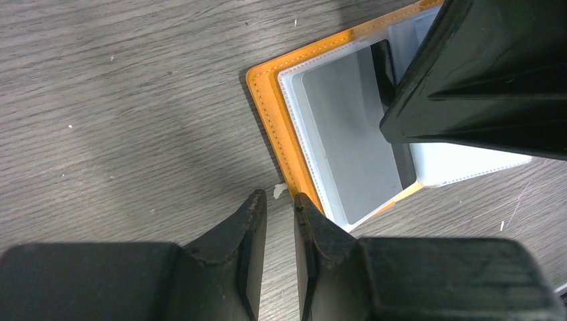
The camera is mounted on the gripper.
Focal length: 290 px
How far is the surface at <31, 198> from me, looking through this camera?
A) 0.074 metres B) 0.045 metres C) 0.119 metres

C

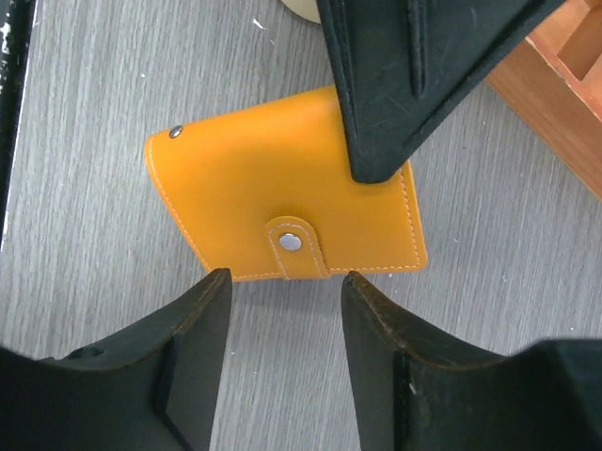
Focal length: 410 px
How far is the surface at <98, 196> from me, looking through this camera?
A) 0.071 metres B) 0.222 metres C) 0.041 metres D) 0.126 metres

B

